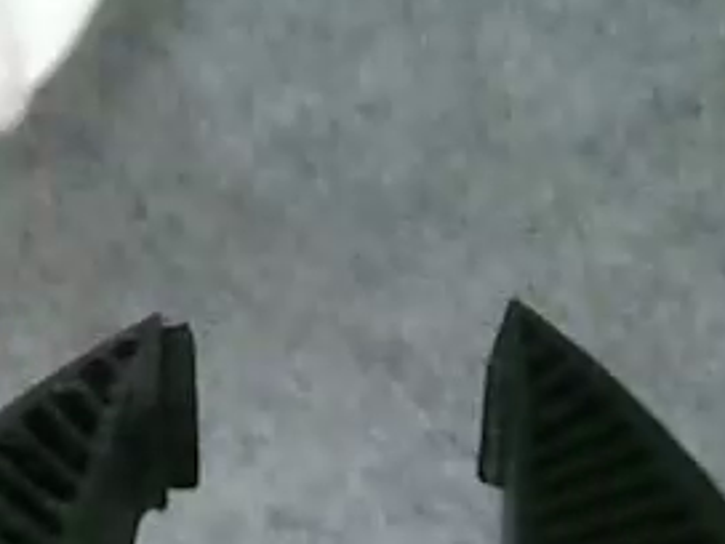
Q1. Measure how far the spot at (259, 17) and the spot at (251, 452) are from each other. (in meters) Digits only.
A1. 0.093

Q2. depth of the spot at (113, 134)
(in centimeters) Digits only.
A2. 21.2

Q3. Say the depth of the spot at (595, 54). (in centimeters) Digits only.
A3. 21.1

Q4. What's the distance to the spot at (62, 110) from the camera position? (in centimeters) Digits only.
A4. 20.9

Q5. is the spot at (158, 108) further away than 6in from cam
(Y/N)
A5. Y

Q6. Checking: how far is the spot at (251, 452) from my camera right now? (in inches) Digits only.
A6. 9.9

